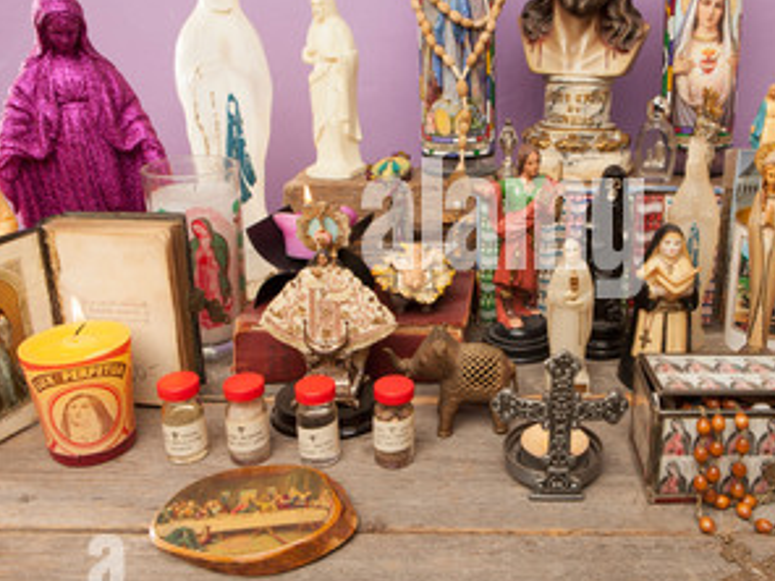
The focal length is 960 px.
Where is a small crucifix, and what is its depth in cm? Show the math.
Location: (561, 422)
Endpoints: (556, 498), (564, 352)
Apparent size = √((564 − 556)² + (498 − 352)²) = 146 px
Real size ≈ 8.4 cm
Distance from the camera = focal length × real size ÷ apparent size = 960 × 8.4 ÷ 146 = 55.2 cm
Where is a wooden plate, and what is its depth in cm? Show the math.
Location: (255, 519)
Endpoints: (153, 529), (354, 511)
Apparent size = √((354 − 153)² + (529 − 511)²) = 202 px
Real size ≈ 10.9 cm
Distance from the camera = focal length × real size ÷ apparent size = 960 × 10.9 ÷ 202 = 51.8 cm
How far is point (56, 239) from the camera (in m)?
0.619
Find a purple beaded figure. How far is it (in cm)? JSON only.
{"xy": [72, 124], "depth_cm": 71.3}
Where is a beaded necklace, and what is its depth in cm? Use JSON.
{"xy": [443, 6], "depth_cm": 75.7}
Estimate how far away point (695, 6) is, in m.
0.768
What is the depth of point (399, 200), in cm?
75.5
